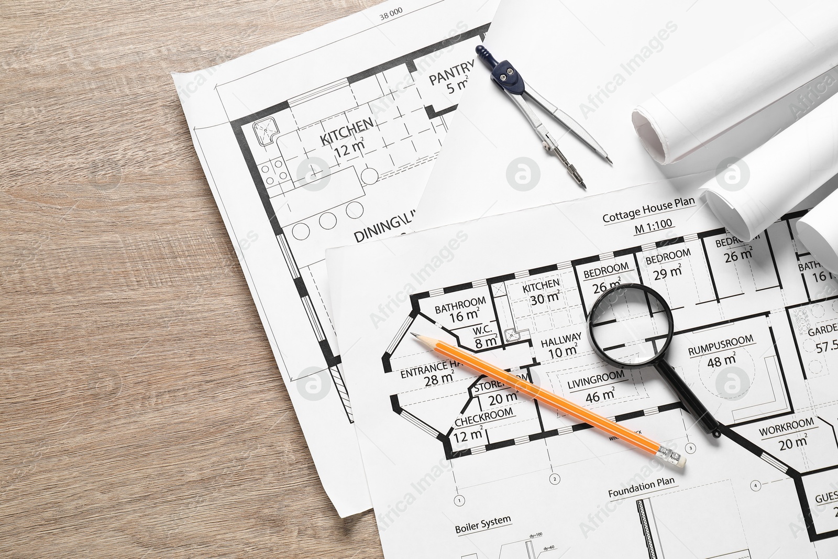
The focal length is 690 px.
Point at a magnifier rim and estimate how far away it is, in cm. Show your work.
Location: (668, 320)
Endpoints: (596, 352), (666, 301)
Apparent size = √((666 - 596)² + (352 - 301)²) = 87 px
Actual size ≈ 5.2 cm
Distance = focal length · actual size / apparent size = 690 · 5.2 / 87 = 41.2 cm
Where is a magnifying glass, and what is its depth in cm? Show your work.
Location: (641, 340)
Endpoints: (604, 292), (720, 436)
Apparent size = √((720 - 604)² + (436 - 292)²) = 185 px
Actual size ≈ 11.3 cm
Distance = focal length · actual size / apparent size = 690 · 11.3 / 185 = 42.1 cm
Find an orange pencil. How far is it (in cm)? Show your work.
Location: (554, 399)
Endpoints: (410, 332), (685, 462)
Apparent size = √((685 - 410)² + (462 - 332)²) = 304 px
Actual size ≈ 18.3 cm
Distance = focal length · actual size / apparent size = 690 · 18.3 / 304 = 41.5 cm
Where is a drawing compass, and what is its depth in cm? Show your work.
Location: (523, 89)
Endpoints: (477, 46), (608, 162)
Apparent size = √((608 - 477)² + (162 - 46)²) = 175 px
Actual size ≈ 11.0 cm
Distance = focal length · actual size / apparent size = 690 · 11.0 / 175 = 43.4 cm
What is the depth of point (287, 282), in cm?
43.8
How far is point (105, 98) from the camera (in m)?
0.45
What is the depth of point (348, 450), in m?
0.43
